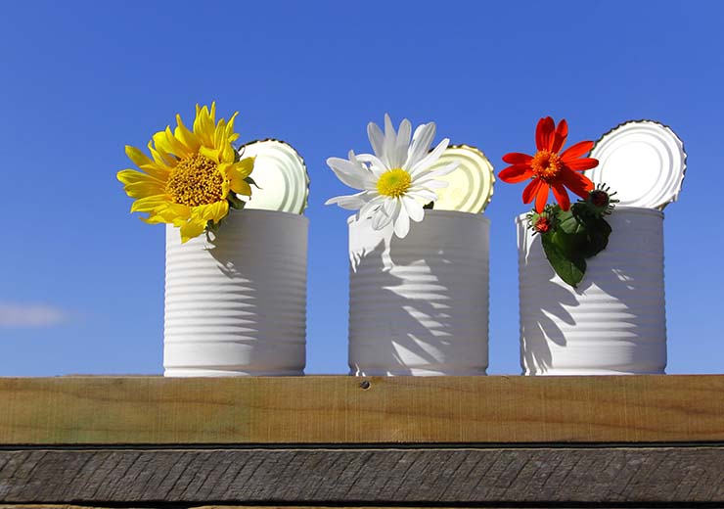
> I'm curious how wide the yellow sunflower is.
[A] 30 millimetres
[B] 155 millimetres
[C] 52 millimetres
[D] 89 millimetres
D
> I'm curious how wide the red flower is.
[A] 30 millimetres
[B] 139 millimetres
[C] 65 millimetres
C
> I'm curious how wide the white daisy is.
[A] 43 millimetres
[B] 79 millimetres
B
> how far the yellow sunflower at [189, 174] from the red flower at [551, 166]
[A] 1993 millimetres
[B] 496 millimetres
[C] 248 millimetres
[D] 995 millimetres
C
